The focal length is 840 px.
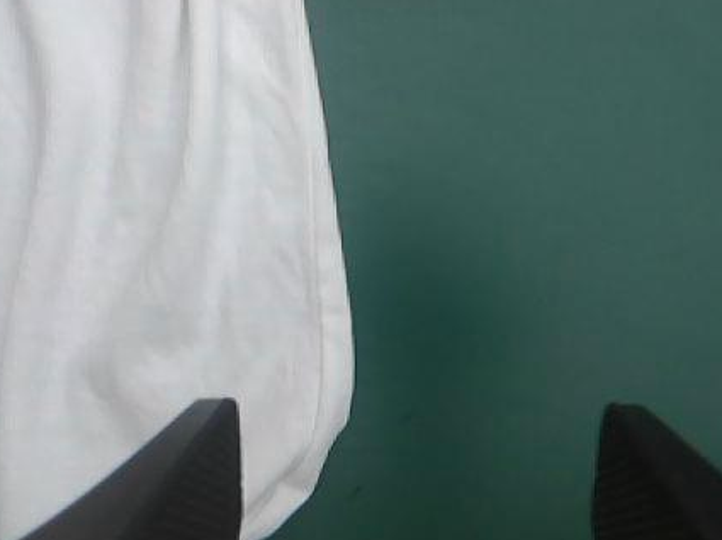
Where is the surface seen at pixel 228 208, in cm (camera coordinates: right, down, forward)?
(-4.6, -2.2, 29.3)

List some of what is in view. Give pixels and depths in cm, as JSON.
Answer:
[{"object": "T-shirt", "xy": [90, 213], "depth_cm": 28.3}]

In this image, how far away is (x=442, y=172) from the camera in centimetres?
29.3

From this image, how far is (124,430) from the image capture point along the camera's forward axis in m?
0.294

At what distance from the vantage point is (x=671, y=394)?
11.40 inches

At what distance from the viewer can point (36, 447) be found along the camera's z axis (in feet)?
0.969

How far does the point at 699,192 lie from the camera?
28.8cm

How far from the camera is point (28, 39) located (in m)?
0.290

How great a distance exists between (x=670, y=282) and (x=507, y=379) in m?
0.066

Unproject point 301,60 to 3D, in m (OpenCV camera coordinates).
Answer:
(-0.021, -0.074, 0.293)

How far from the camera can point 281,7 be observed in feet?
0.961

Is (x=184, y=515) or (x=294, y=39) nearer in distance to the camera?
(x=184, y=515)

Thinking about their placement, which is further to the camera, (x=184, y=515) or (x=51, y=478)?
(x=51, y=478)

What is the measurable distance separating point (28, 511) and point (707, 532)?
264mm

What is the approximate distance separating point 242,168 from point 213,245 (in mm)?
28

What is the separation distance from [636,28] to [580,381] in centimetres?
12.6

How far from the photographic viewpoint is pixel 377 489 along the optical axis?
29.6 cm
